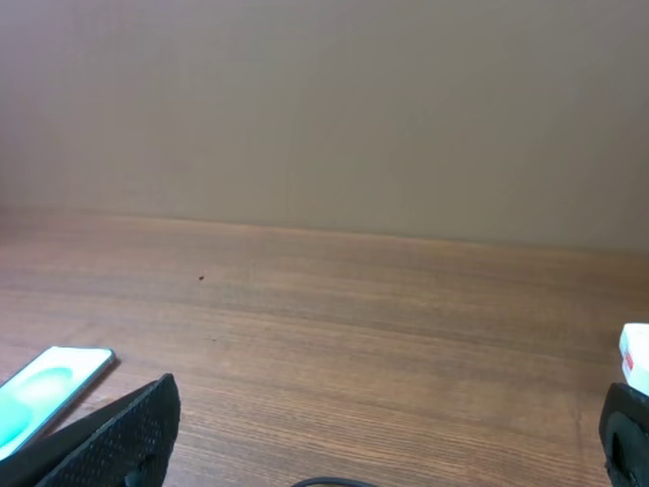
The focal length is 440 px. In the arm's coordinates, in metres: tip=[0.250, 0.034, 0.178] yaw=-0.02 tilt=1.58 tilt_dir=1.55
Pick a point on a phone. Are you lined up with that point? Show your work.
Phone: pixel (18, 411)
Where the gripper would land if lowered straight down: below the picture
Gap right in the picture ≈ -0.292 m
Gap up in the picture ≈ 0.179 m
Picture right, in the arm's axes = (cos(yaw), sin(yaw)) = (cos(-0.02), sin(-0.02)) = (1.000, -0.020)
Picture up, in the arm's axes = (-sin(yaw), cos(yaw)) = (0.020, 1.000)
Move = gap right × picture right + gap up × picture up = -0.292 × (1.000, -0.020) + 0.179 × (0.020, 1.000) = (-0.288, 0.185) m
Goal = tip + move = (0.250, 0.034) + (-0.288, 0.185) = (-0.038, 0.219) m
Distance to move = √((-0.288)² + 0.185²) = 0.342 m
Lined up (within 0.02 m)? 0.342 ≥ 0.02, so no
